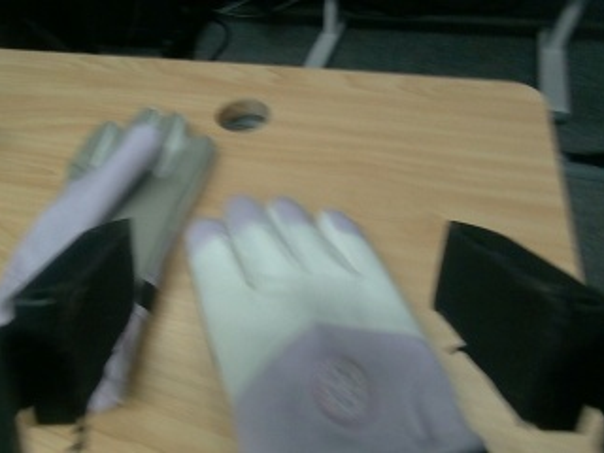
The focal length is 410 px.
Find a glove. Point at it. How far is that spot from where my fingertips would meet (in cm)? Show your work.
Where the fingertips would meet: at (277, 250), depth ≈ 11.2 cm
Glove: at (338, 387), depth ≈ 18.4 cm
Forward = object depth - fingertip depth = 18.4 - 11.2 = 7.2 cm
Right of the fingertips ≈ 3.3 cm
Down from the fingertips ≈ 6.6 cm
Total distance = √(forward² + right² + down²) = √(7.2² + 3.3² + 6.6²) = 10.3 cm
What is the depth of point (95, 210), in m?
0.273
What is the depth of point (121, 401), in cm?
22.8
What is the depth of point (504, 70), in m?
1.353
